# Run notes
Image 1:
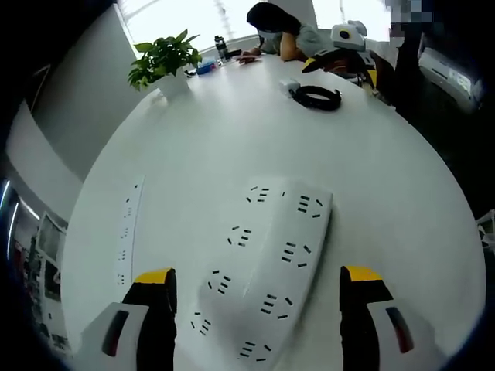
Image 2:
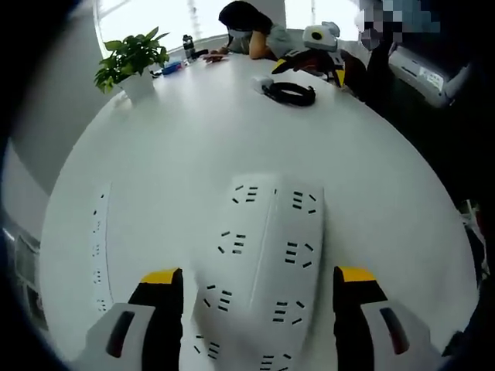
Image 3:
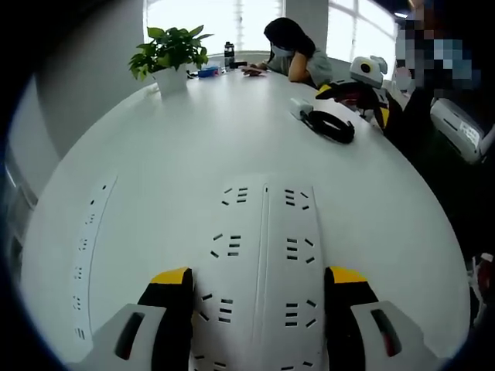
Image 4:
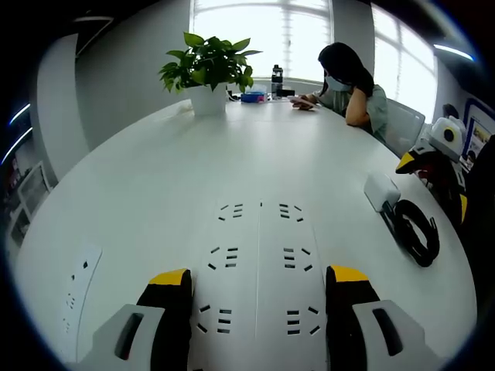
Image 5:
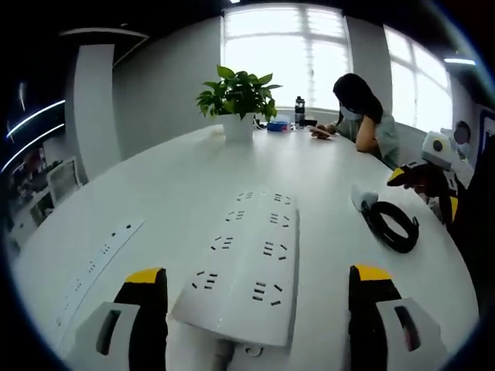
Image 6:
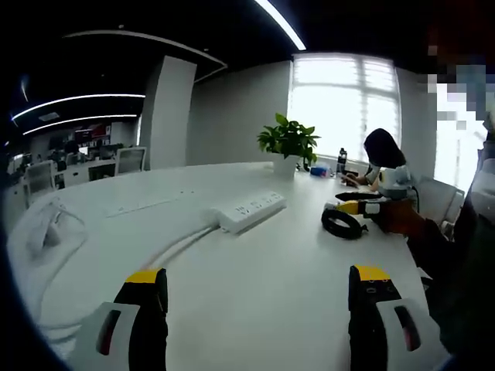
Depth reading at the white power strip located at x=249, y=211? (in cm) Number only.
31.6
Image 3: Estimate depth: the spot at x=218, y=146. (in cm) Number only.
24.1
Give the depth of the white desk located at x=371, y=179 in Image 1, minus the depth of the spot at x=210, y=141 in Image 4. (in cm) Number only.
-17.2
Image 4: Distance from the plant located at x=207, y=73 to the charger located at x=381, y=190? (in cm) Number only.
56.8
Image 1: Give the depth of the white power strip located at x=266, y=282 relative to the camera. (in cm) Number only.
11.4
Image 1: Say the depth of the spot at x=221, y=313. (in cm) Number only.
10.5
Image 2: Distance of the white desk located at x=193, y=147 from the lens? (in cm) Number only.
23.6
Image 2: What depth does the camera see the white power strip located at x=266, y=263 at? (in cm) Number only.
11.0
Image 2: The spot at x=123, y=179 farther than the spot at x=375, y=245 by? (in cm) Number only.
8.6
